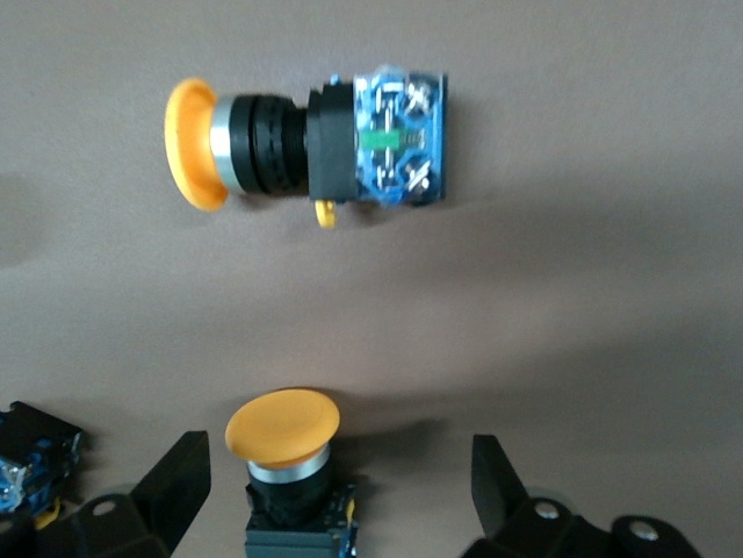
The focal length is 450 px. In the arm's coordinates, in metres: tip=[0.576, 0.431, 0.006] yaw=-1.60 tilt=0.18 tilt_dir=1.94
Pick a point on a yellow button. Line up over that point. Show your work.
Yellow button: pixel (285, 459)
Going straight down, the gripper lands at: (350, 430)
Gap right in the picture ≈ -0.015 m
Gap up in the picture ≈ 0.006 m, after correcting for the viewing angle (in raw pixels, the point is below the landing spot)
Picture right, in the arm's axes = (cos(yaw), sin(yaw)) = (cos(-1.60), sin(-1.60)) = (-0.029, -1.000)
Picture up, in the arm's axes = (-sin(yaw), cos(yaw)) = (1.000, -0.029)
Move = gap right × picture right + gap up × picture up = -0.015 × (-0.029, -1.000) + 0.006 × (1.000, -0.029) = (0.006, 0.015) m
Target = tip + move = (0.576, 0.431) + (0.006, 0.015) = (0.582, 0.446) m
Length of the move = √(0.006² + 0.015²) = 0.016 m
Lined up before moving (within 0.02 m)? 0.016 < 0.02, so yes
